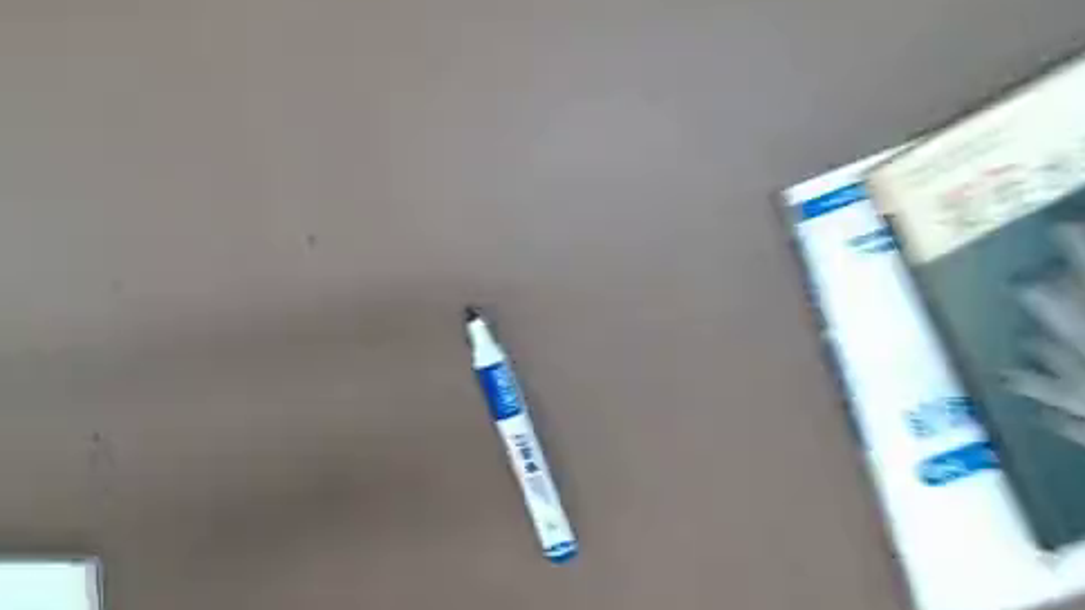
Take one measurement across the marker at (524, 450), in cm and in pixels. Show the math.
Actual size ≈ 13.6 cm
Edge pixels: (470, 307), (565, 559)
Apparent size = √((565 - 470)² + (559 - 307)²) = 269 px
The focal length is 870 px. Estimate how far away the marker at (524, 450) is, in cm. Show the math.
Distance = focal length × actual size / apparent size = 870 × 13.6 / 269 = 44.0 cm
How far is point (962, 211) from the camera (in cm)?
39.5
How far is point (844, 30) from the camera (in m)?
0.41
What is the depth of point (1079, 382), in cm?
40.3
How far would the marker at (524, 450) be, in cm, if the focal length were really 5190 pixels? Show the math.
Distance = focal length × actual size / apparent size = 5190 × 13.6 / 269 = 262.4 cm
